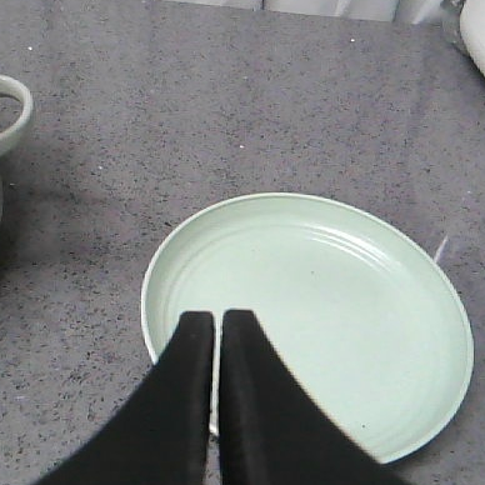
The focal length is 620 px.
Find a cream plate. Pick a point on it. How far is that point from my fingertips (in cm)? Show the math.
Where the fingertips would meet: pixel (221, 356), depth ≈ 12.0 cm
Cream plate: pixel (358, 309), depth ≈ 39.9 cm
Forward = object depth - fingertip depth = 39.9 - 12.0 = 27.9 cm
Right of the fingertips ≈ 8.8 cm
Down from the fingertips ≈ 3.9 cm
Straight-line distance = √(forward² + right² + down²) = √(27.9² + 8.8² + 3.9²) = 29.5 cm
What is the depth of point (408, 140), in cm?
55.3
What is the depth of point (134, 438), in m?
0.074
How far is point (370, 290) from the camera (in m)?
0.408
